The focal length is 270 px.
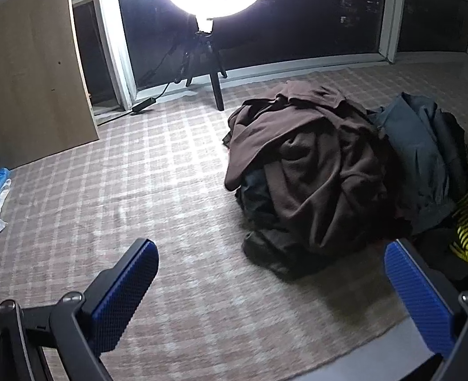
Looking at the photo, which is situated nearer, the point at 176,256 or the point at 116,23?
the point at 176,256

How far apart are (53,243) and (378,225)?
504 millimetres

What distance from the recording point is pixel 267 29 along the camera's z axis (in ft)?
2.224

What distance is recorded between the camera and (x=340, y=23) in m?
0.710

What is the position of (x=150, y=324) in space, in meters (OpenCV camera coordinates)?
(-0.107, 0.167, 0.299)

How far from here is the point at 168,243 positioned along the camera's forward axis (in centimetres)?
38.1

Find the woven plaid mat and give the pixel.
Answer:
(114, 184)

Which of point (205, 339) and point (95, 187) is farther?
point (95, 187)

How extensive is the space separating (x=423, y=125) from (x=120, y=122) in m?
0.666

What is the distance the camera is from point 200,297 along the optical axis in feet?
1.052

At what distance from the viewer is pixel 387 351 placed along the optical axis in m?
0.235

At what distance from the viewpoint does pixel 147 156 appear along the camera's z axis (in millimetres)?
529

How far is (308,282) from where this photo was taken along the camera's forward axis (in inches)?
12.52

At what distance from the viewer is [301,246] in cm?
32.1

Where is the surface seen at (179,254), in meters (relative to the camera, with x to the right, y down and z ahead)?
(-0.077, 0.089, 0.369)

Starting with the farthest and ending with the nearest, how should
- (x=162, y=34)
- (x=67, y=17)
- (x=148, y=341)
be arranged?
(x=162, y=34)
(x=67, y=17)
(x=148, y=341)

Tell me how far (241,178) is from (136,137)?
0.326 meters

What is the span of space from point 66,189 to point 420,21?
4.193ft
